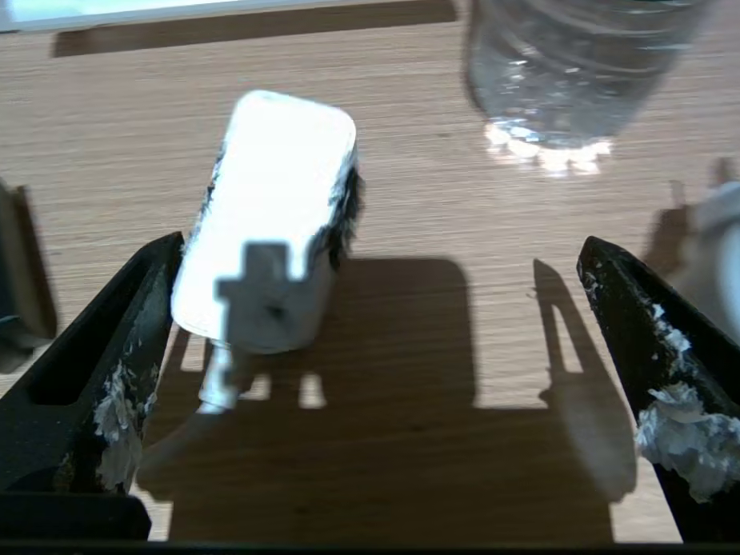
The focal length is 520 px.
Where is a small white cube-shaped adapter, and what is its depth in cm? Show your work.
Position in the image: (278, 217)
Edges: (232, 346), (317, 102)
Apparent span = √((317 − 232)² + (346 − 102)²) = 258 px
Actual span ≈ 5.5 cm
Depth = focal length × actual span ÷ apparent span = 520 × 5.5 ÷ 258 = 11.1 cm
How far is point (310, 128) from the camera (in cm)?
11.0
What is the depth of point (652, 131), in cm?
18.6
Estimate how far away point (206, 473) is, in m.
0.132
